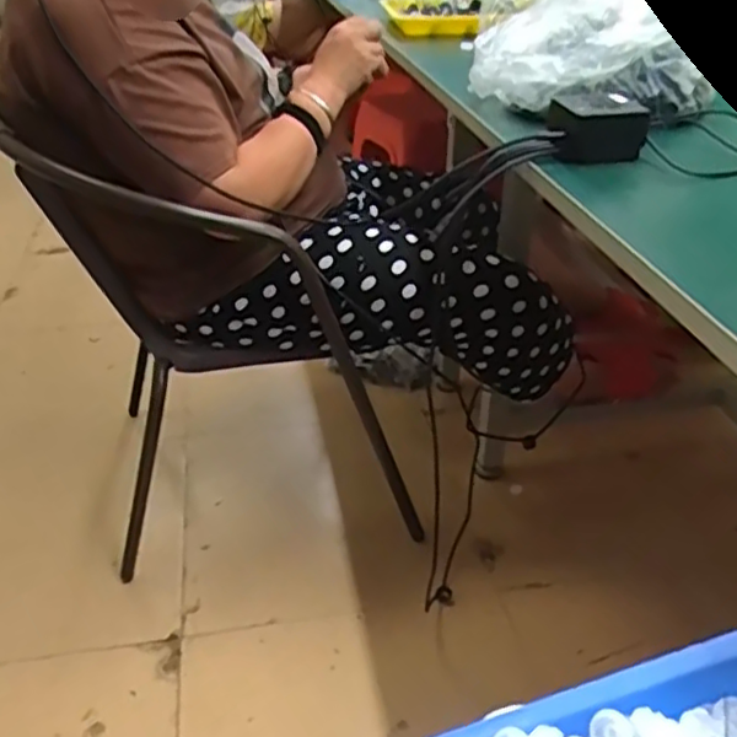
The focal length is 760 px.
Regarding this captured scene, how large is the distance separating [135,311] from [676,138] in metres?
0.819

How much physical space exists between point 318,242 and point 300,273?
5.1 cm

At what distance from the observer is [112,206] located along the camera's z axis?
100.2cm

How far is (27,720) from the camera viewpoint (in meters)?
1.040

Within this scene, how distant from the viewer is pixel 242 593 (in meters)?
1.232

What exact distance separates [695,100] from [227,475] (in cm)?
106.5

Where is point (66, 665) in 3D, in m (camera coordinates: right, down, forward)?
(-0.441, 0.434, 1.117)

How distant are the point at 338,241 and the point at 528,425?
488 mm

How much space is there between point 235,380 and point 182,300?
2.547 feet

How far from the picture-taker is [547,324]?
1.102 m

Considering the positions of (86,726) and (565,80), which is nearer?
(565,80)

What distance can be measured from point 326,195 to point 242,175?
7.96 inches

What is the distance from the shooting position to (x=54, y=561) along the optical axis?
127.2 centimetres

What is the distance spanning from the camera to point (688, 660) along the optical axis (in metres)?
0.405

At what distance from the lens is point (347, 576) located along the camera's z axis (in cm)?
125.0

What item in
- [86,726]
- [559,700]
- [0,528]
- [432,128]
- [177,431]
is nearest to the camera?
[559,700]

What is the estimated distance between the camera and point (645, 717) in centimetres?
39.0

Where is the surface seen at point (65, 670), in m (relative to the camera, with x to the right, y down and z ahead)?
(-0.440, 0.438, 1.110)

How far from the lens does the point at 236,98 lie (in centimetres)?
102.0

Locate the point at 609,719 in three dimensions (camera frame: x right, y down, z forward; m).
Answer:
(0.123, 0.179, 0.390)

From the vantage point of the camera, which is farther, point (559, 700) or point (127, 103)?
point (127, 103)

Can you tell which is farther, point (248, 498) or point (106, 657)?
point (248, 498)

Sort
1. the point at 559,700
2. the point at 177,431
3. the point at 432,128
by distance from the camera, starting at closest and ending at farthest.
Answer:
the point at 559,700 → the point at 177,431 → the point at 432,128
